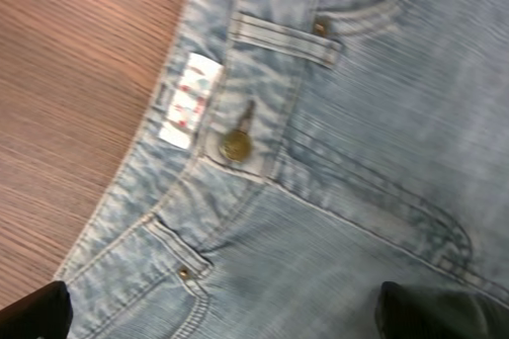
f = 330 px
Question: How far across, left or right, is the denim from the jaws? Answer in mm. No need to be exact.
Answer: Right by 99mm

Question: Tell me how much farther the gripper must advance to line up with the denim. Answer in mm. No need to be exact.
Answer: About 109mm

